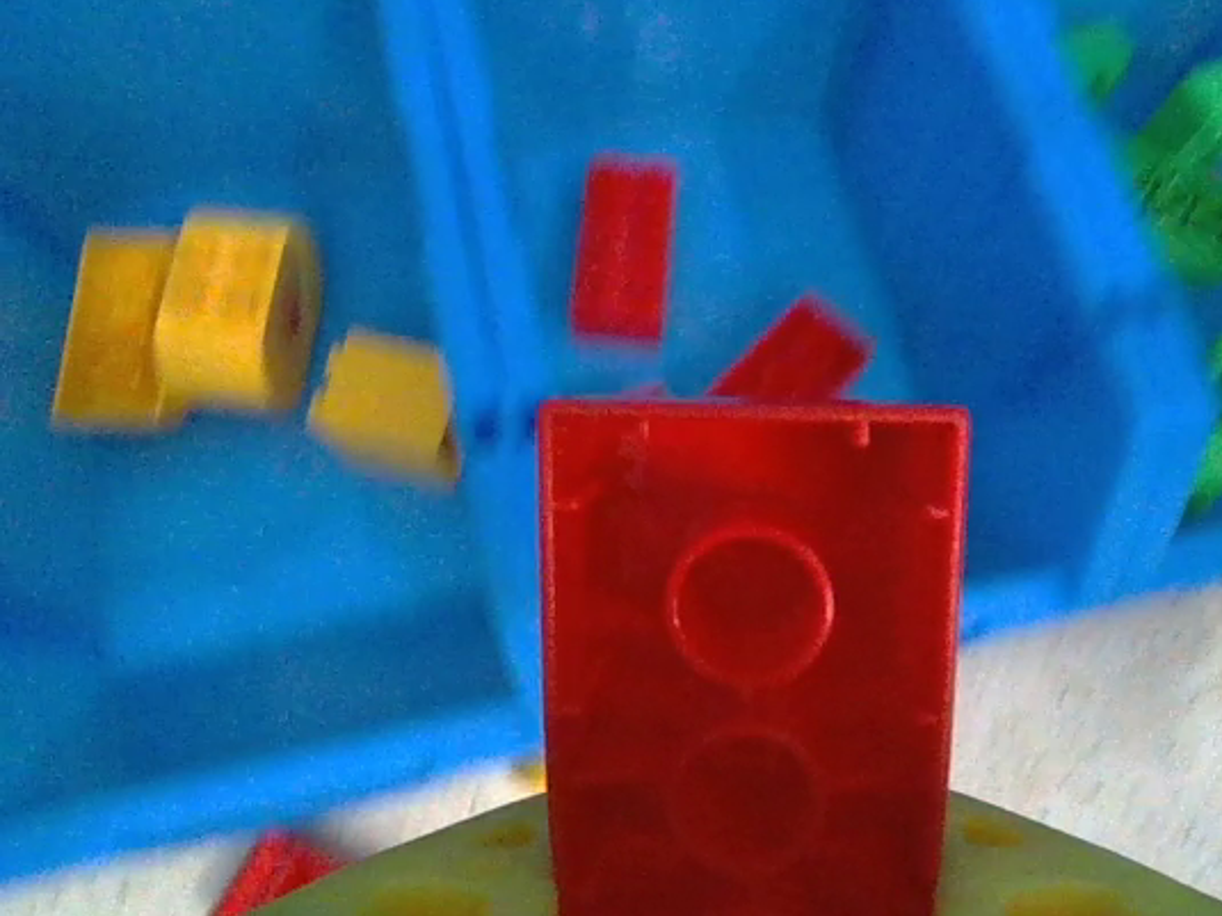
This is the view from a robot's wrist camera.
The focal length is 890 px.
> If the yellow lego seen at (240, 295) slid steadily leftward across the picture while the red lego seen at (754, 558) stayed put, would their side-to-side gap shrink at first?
no
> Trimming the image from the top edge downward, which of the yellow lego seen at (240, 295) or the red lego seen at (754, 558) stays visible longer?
the red lego
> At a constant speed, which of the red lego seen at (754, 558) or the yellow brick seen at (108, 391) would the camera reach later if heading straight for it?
the yellow brick
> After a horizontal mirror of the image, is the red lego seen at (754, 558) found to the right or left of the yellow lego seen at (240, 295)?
left
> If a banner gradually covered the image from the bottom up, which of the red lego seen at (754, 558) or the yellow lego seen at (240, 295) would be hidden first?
the red lego
